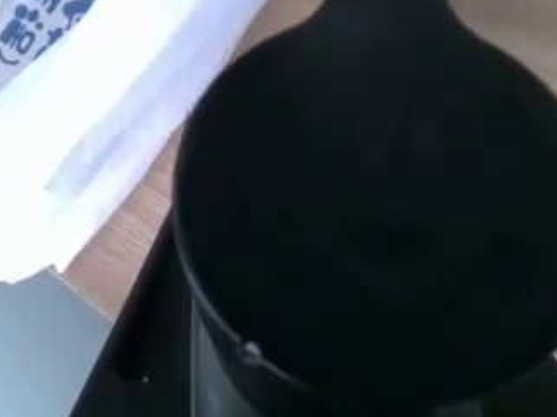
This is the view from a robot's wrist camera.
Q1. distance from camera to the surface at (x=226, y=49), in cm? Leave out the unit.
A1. 35

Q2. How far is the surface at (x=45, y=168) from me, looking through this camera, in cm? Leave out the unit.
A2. 32

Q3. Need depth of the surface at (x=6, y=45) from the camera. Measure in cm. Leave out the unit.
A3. 37

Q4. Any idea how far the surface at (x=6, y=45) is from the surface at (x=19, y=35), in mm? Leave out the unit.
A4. 12

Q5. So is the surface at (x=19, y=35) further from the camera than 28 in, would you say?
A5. No

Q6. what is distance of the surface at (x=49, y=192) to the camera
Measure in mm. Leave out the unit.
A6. 333

